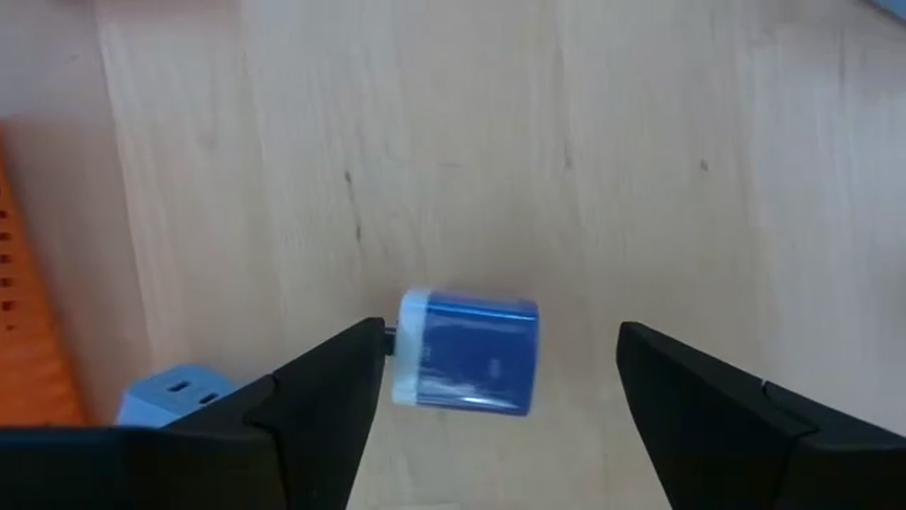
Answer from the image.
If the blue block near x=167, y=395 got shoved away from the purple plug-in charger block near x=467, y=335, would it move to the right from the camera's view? No.
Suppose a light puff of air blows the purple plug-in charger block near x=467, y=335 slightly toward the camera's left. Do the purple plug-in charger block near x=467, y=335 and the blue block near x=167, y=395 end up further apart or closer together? Closer together.
